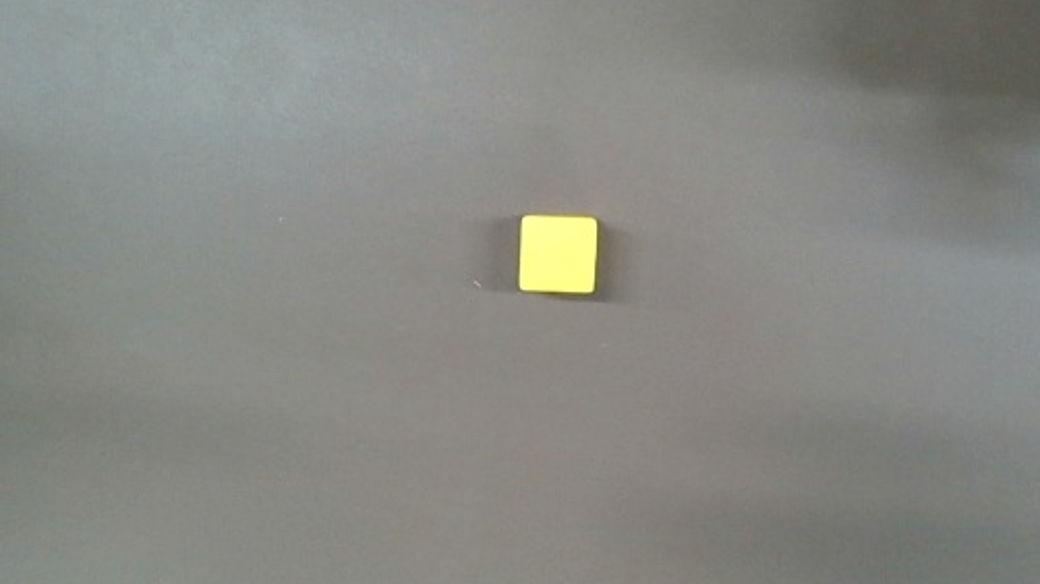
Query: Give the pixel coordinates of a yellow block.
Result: (558, 255)
